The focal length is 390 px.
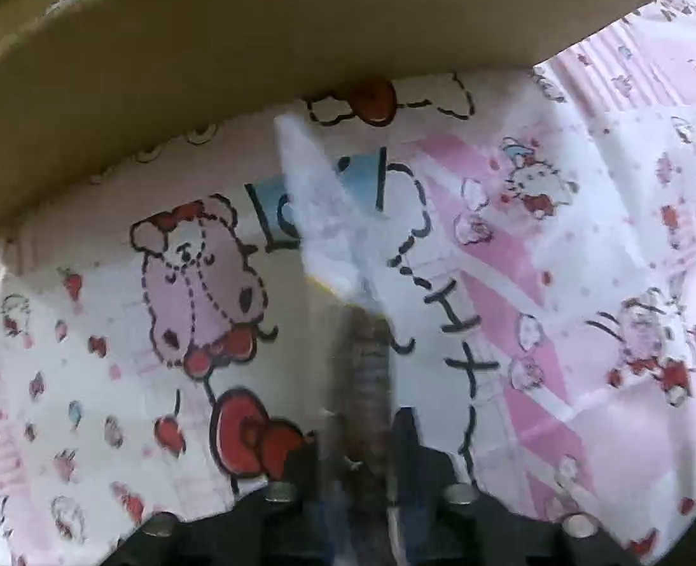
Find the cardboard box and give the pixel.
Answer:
(238, 38)

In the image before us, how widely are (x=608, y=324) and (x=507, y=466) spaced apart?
0.224 feet

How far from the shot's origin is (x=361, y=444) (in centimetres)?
8.9

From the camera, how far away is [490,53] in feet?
0.435

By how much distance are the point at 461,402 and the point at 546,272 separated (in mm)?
57

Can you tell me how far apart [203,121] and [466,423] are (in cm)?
14.2

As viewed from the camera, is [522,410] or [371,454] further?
[522,410]

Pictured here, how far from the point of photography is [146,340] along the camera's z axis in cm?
12.1

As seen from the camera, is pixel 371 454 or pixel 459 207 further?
pixel 459 207

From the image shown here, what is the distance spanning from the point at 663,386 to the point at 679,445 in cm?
3.2

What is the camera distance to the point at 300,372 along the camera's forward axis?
12.3cm

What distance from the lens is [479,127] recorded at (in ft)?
0.475

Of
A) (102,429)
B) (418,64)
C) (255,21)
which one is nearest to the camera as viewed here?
(255,21)

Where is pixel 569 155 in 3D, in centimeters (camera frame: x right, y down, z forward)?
(9.3, -5.7, 14.3)

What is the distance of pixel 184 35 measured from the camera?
6.9 centimetres

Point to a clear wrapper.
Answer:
(368, 356)

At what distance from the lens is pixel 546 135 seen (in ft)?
0.477

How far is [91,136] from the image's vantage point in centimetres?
9.9

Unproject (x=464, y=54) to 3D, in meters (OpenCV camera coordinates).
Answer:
(0.044, -0.091, 0.131)
